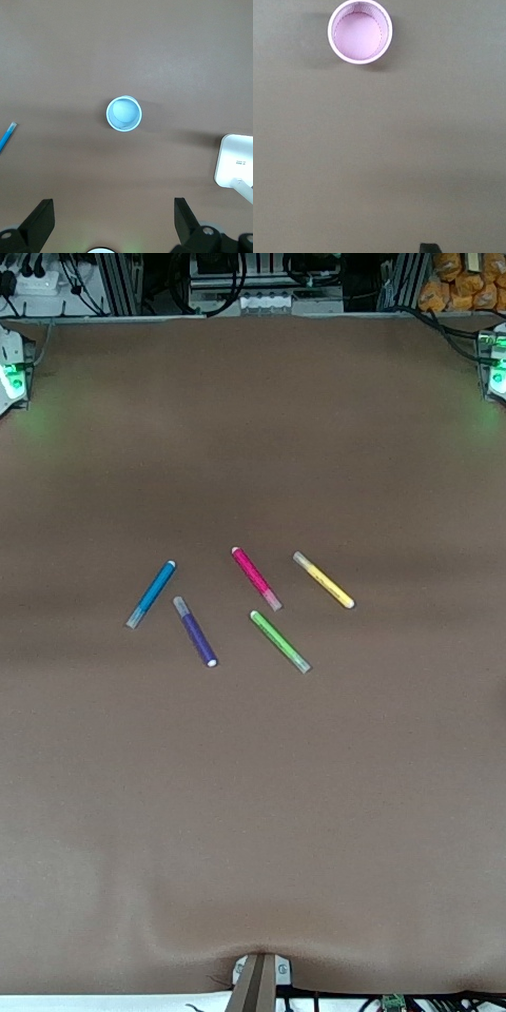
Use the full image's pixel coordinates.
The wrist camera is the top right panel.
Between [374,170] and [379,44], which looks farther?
[374,170]

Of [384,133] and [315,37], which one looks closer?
[315,37]

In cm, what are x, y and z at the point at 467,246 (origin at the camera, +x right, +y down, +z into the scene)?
(15.8, 21.8, 68.2)

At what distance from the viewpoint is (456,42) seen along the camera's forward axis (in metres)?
0.616

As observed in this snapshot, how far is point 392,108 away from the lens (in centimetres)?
62.4

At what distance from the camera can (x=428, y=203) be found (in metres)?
0.660

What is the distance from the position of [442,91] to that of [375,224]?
26.3 centimetres

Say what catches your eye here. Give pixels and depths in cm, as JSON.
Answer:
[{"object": "pink cup", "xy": [360, 31], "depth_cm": 59.0}]

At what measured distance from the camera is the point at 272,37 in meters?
0.584

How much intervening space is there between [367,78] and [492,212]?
0.328 metres

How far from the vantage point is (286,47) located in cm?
58.9

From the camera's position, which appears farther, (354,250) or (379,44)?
(354,250)

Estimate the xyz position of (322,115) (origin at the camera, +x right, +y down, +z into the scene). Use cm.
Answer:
(-9.8, -1.9, 61.5)

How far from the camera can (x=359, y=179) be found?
64.0 centimetres

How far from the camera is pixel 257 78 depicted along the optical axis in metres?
0.593

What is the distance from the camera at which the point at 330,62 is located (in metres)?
0.601

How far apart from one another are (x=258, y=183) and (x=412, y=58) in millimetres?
344

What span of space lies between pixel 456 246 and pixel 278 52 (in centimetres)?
47.0
